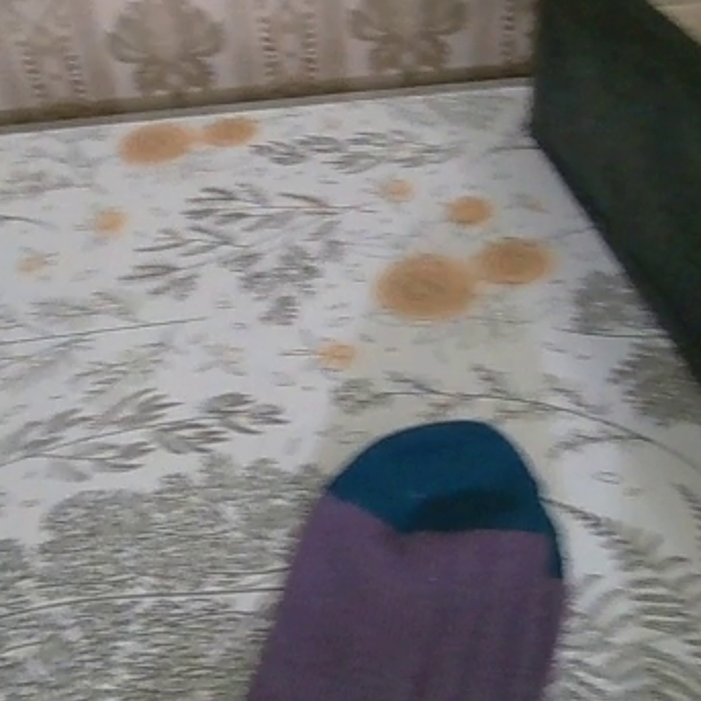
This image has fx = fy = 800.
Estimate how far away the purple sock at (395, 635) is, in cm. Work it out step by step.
Real size ≈ 7.7 cm
Endpoints: (284, 591), (543, 694)
Size in pixels = sqrt((543 - 284)^2 + (694 - 591)^2) = 279 px
Distance from the camera = focal length * real size / size in pixels = 800 * 7.7 / 279 = 22.1 cm
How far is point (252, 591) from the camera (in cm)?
24.8
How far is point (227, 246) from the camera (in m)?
0.366
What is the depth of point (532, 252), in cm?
34.8
